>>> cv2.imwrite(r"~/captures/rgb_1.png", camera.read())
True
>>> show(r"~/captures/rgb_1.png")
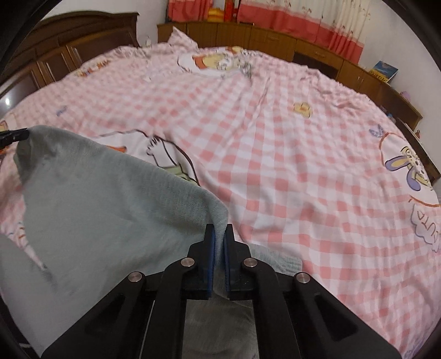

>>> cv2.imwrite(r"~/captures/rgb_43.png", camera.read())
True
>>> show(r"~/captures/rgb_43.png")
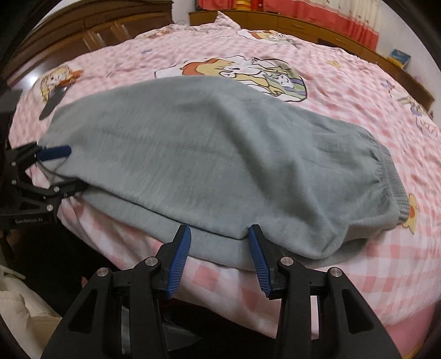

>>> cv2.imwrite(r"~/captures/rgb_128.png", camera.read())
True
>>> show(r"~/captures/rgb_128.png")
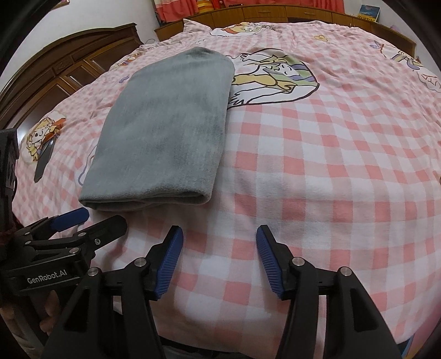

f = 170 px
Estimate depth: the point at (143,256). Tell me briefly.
It's about 11.6 cm away.
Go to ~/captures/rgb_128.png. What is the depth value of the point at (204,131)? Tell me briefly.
Its depth is about 11.1 cm.
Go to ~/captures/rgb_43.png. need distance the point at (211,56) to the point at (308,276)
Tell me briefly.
Close to 51.8 cm.
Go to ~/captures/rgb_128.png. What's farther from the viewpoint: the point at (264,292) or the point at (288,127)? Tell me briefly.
The point at (288,127), it's more distant.
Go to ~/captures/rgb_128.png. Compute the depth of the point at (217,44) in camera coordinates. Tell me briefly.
Estimated at 38.6 cm.
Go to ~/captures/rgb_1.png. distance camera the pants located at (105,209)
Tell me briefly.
I'd say 14.1 cm.
